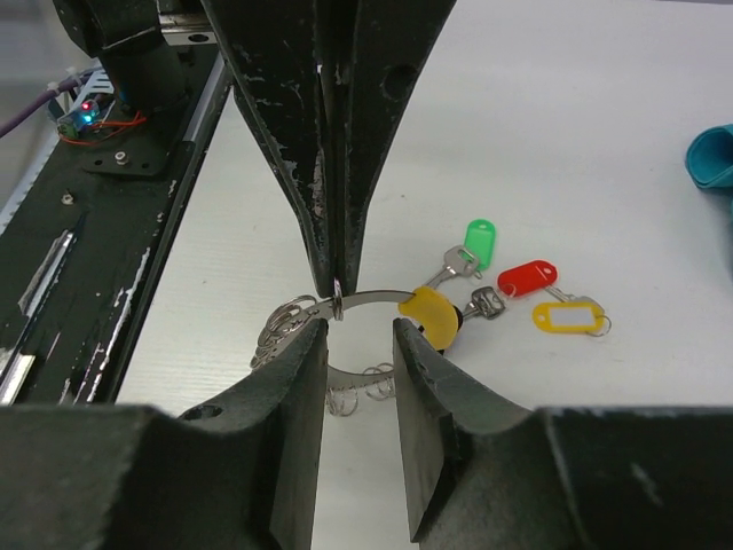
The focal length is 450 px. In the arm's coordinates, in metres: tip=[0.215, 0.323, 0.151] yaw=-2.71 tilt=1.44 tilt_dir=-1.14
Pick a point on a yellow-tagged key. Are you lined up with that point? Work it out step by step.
Yellow-tagged key: at (570, 315)
Going straight down, the gripper lands at: (351, 427)
Error right in the picture: about 0.151 m
Error up in the picture: about 0.076 m
Picture right, in the arm's axes = (cos(yaw), sin(yaw)) = (cos(-2.71), sin(-2.71)) = (-0.908, -0.418)
Picture up, in the arm's axes = (-sin(yaw), cos(yaw)) = (0.418, -0.908)
Move = error right * picture right + error up * picture up = 0.151 * (-0.908, -0.418) + 0.076 * (0.418, -0.908) = (-0.105, -0.132) m
Target = tip + move = (0.215, 0.323) + (-0.105, -0.132) = (0.110, 0.191) m
Length of the move = sqrt((-0.105)^2 + (-0.132)^2) = 0.169 m
Lined up (within 0.02 m)? 0.169 >= 0.02, so no
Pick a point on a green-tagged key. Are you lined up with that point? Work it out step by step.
Green-tagged key: at (479, 241)
Going straight down, the gripper lands at: (351, 427)
Error right in the picture: about 0.095 m
Error up in the picture: about 0.139 m
Picture right, in the arm's axes = (cos(yaw), sin(yaw)) = (cos(-2.71), sin(-2.71)) = (-0.908, -0.418)
Picture up, in the arm's axes = (-sin(yaw), cos(yaw)) = (0.418, -0.908)
Move = error right * picture right + error up * picture up = 0.095 * (-0.908, -0.418) + 0.139 * (0.418, -0.908) = (-0.028, -0.166) m
Target = tip + move = (0.215, 0.323) + (-0.028, -0.166) = (0.187, 0.157) m
Length of the move = sqrt((-0.028)^2 + (-0.166)^2) = 0.168 m
Lined up (within 0.02 m)? 0.168 >= 0.02, so no
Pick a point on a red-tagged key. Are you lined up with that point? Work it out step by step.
Red-tagged key: at (522, 280)
Going straight down, the gripper lands at: (351, 427)
Error right in the picture: about 0.123 m
Error up in the picture: about 0.104 m
Picture right, in the arm's axes = (cos(yaw), sin(yaw)) = (cos(-2.71), sin(-2.71)) = (-0.908, -0.418)
Picture up, in the arm's axes = (-sin(yaw), cos(yaw)) = (0.418, -0.908)
Move = error right * picture right + error up * picture up = 0.123 * (-0.908, -0.418) + 0.104 * (0.418, -0.908) = (-0.068, -0.146) m
Target = tip + move = (0.215, 0.323) + (-0.068, -0.146) = (0.147, 0.177) m
Length of the move = sqrt((-0.068)^2 + (-0.146)^2) = 0.161 m
Lined up (within 0.02 m)? 0.161 >= 0.02, so no
